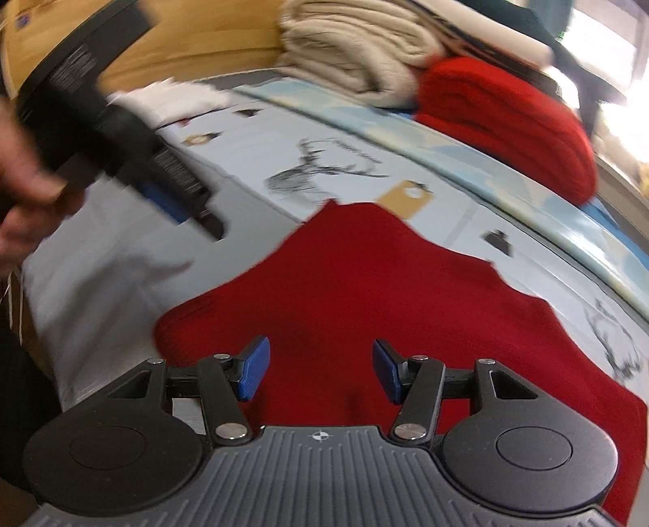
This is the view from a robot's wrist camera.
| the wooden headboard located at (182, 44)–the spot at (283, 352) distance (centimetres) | 102.1 |
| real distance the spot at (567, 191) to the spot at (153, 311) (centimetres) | 93.0 |
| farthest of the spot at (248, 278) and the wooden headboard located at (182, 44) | wooden headboard located at (182, 44) |
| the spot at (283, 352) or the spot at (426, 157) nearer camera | spot at (283, 352) |
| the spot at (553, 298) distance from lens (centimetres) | 37.6 |
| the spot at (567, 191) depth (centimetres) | 60.6 |
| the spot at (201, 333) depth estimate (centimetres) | 25.0 |
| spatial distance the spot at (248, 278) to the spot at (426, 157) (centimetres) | 49.8 |
